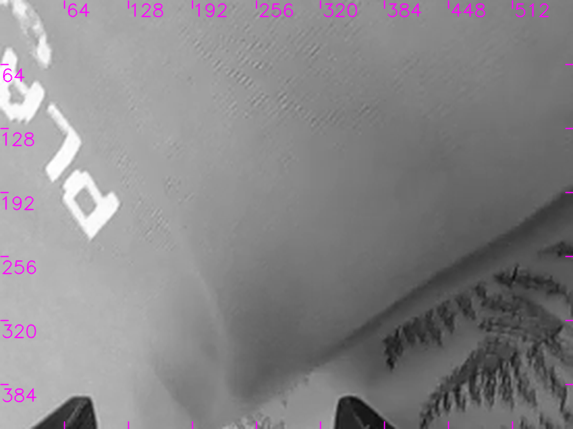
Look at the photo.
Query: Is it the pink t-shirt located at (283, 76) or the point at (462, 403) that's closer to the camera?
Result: pink t-shirt located at (283, 76)
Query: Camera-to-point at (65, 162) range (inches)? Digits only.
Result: 6.3
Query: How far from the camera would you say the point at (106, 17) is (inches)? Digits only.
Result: 5.0
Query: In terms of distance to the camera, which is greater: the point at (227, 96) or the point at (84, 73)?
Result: point at (84, 73)
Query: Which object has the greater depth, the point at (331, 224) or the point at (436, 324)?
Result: point at (436, 324)
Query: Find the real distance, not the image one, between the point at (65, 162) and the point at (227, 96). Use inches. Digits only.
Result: 2.1
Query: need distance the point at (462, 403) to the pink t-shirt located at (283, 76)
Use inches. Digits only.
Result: 2.6
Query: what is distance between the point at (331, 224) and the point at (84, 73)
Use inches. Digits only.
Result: 2.1
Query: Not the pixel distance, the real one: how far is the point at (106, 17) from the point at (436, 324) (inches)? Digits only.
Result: 2.9
